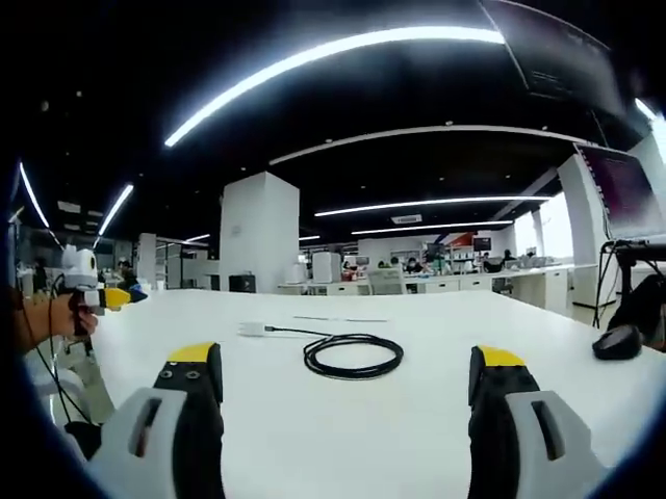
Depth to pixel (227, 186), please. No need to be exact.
358 centimetres
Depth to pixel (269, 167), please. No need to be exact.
340 centimetres
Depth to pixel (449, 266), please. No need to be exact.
564 centimetres
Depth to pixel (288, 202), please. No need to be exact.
388 centimetres
